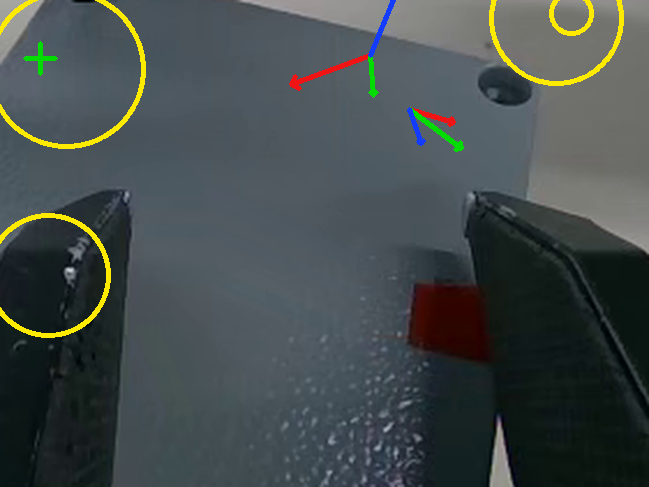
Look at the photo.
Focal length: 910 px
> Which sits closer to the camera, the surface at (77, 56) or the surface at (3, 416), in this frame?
the surface at (3, 416)
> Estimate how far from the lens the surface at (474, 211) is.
10.2 centimetres
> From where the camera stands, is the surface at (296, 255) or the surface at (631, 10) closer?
the surface at (296, 255)
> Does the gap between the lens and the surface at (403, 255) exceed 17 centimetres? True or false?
false
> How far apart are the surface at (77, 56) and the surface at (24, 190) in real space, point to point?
2.3 centimetres
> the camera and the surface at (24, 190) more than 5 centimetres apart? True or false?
true
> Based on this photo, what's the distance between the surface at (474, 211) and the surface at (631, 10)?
14.9 centimetres
